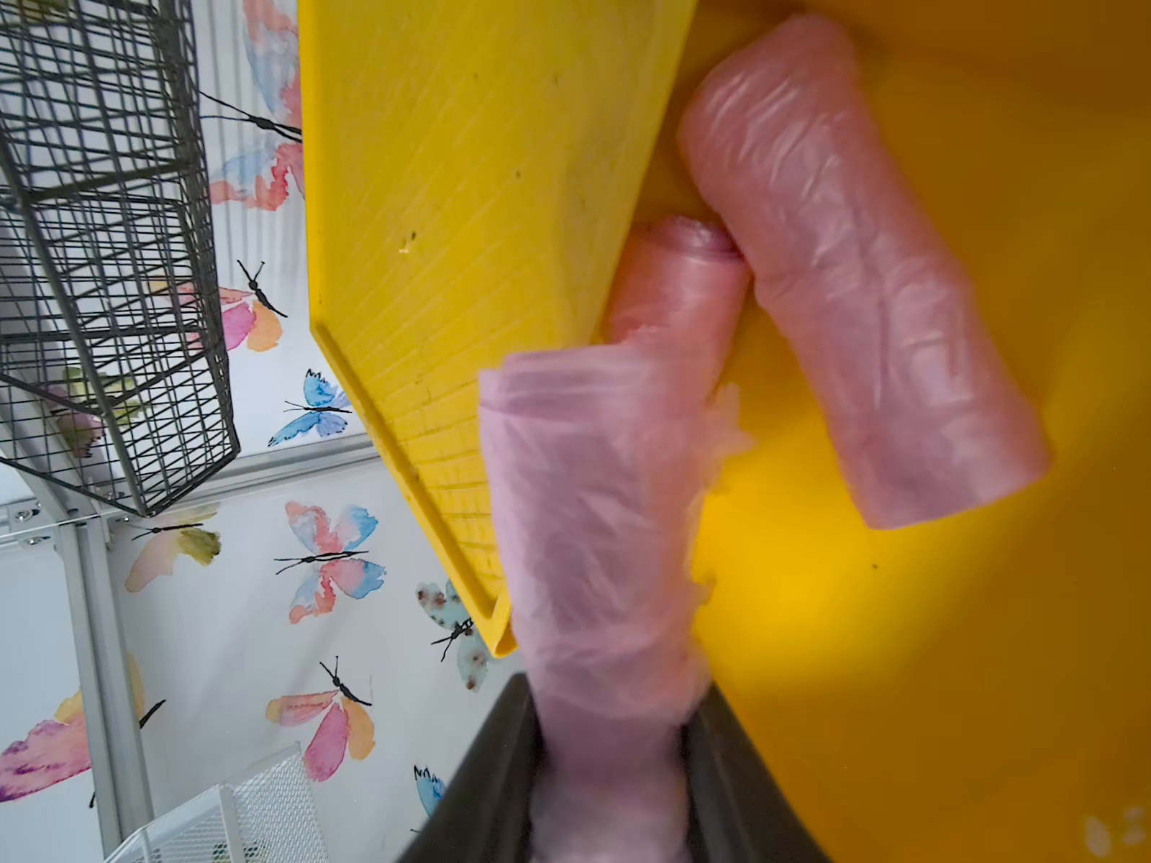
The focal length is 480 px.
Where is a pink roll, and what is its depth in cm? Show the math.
Position in the image: (864, 285)
Endpoints: (742, 49), (971, 507)
Size in pixels = sqrt((971 - 742)^2 + (507 - 49)^2) = 512 px
True size ≈ 10.0 cm
Distance = focal length * true size / size in pixels = 480 * 10.0 / 512 = 9.4 cm
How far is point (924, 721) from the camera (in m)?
0.138
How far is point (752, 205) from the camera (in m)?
0.109
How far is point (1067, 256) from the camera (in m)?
0.099
